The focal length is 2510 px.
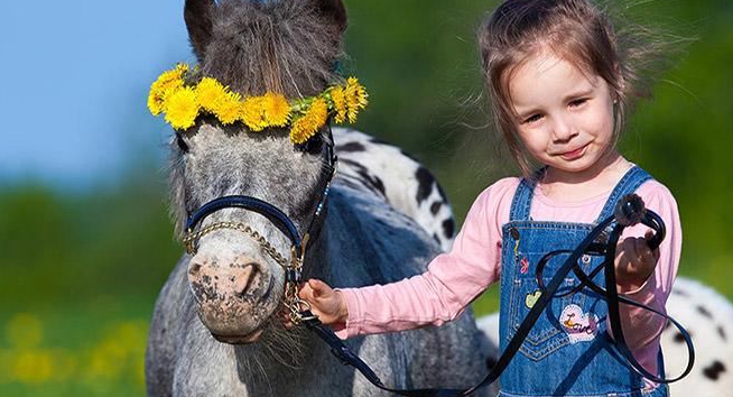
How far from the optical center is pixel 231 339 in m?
7.12

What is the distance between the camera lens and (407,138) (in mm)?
63624

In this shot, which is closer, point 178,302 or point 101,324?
point 178,302

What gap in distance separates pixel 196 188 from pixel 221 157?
0.13 meters

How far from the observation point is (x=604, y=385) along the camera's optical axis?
763 centimetres

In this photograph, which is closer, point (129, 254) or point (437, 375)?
point (437, 375)

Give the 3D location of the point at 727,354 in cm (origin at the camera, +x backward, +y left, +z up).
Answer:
(-1261, -182, -79)

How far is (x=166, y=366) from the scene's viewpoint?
34.9ft

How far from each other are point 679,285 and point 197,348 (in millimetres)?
5432

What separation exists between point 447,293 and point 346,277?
978 mm

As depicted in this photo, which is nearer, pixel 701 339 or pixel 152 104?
pixel 152 104

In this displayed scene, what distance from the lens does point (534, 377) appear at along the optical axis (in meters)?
7.76

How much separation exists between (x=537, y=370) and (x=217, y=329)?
1190mm

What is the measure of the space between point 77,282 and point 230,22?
6061 centimetres

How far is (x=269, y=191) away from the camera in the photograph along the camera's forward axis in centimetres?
744

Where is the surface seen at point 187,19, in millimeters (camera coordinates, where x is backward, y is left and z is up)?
(-8399, 597, 597)

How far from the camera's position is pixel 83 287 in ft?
219

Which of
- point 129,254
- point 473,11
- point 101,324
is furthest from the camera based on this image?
point 129,254

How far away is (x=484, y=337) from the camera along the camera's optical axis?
12.8 meters

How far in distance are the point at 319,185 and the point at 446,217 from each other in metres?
6.05

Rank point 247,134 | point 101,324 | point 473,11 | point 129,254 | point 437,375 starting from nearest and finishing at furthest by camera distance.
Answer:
point 247,134 < point 473,11 < point 437,375 < point 101,324 < point 129,254

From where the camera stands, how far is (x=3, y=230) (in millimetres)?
71664

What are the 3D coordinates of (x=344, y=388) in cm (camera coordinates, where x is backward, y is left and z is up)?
(-862, 8, -65)
